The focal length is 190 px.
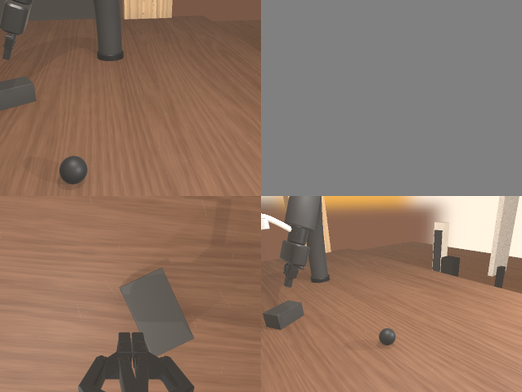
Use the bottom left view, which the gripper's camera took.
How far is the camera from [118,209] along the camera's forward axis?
0.28 m

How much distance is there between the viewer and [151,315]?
0.24 metres

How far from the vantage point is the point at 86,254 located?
0.28 m

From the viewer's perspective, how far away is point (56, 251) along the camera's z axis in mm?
270

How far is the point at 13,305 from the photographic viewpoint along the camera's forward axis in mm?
265
